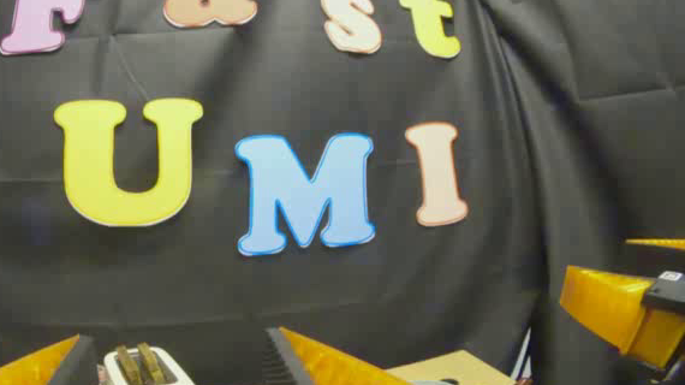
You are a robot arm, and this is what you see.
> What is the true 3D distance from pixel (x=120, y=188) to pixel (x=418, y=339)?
~99.5cm
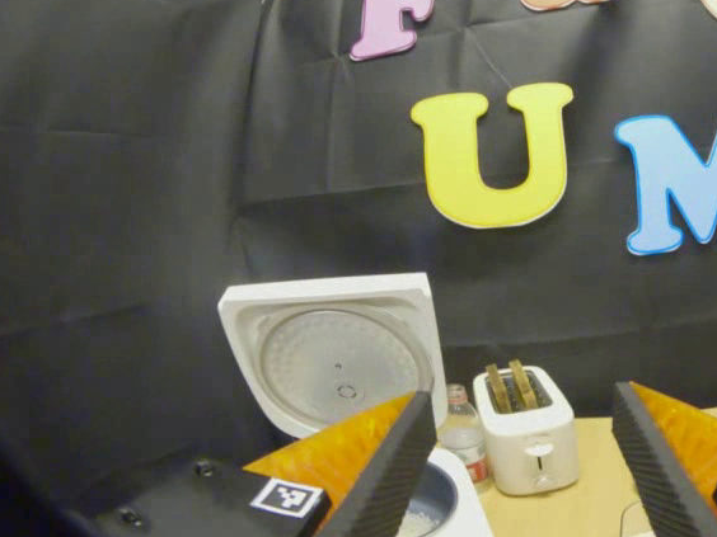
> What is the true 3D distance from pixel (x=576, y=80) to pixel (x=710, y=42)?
~35.2cm
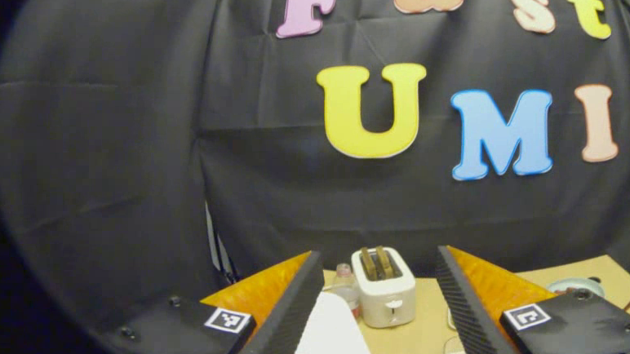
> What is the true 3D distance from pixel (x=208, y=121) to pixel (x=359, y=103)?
~57.3cm
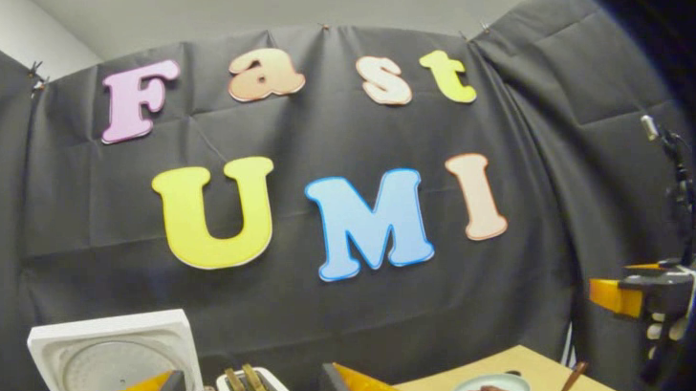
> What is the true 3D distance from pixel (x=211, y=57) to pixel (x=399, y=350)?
~130.3cm
